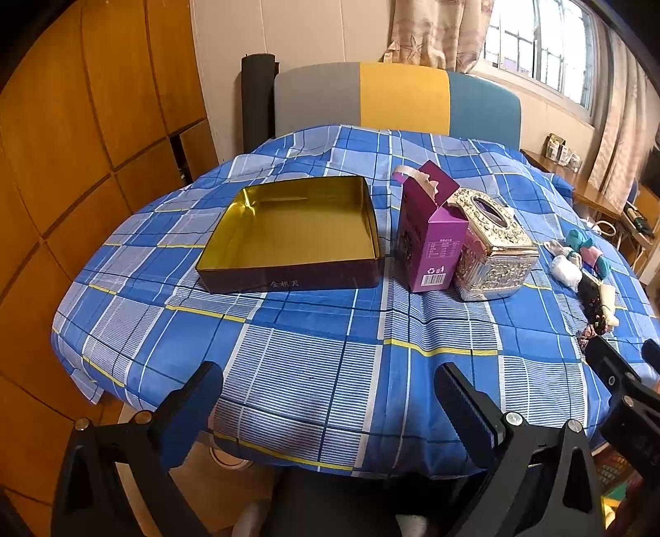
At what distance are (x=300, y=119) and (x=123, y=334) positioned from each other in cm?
103.8

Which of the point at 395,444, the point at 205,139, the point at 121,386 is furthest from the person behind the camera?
the point at 205,139

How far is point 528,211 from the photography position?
527mm

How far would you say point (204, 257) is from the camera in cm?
37.4

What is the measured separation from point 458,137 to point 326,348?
105.8 cm

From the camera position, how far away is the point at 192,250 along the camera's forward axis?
47.0 centimetres

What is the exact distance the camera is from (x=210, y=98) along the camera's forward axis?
3.428 ft

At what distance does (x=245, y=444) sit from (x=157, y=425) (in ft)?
0.721

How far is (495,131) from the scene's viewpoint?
776 mm

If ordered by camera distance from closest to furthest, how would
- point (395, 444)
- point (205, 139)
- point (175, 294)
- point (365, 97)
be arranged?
point (395, 444) → point (175, 294) → point (365, 97) → point (205, 139)

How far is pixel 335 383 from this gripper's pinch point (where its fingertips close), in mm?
152

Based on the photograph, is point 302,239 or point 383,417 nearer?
point 383,417

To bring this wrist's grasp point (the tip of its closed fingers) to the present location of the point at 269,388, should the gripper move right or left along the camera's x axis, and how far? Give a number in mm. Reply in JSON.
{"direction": "left", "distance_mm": 66}

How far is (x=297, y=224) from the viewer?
490 millimetres

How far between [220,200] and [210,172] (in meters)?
0.237

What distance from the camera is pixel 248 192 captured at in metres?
0.536

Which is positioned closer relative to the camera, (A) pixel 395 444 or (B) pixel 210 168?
(A) pixel 395 444

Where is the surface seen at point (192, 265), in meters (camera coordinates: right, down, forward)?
(-0.257, -0.043, 0.435)

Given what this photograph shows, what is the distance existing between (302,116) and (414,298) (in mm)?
978

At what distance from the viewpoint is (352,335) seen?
308 mm

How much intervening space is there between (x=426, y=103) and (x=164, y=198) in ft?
3.537

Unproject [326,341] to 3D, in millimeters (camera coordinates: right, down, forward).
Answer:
(-2, 64, 305)

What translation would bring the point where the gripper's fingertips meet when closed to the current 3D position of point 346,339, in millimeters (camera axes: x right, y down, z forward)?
(24, 27, 174)

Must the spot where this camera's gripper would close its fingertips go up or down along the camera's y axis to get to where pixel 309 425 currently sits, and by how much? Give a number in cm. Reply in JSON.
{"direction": "down", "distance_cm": 10.8}

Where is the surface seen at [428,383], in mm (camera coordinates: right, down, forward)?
(114, 107, 257)

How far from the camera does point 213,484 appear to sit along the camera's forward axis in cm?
71.7
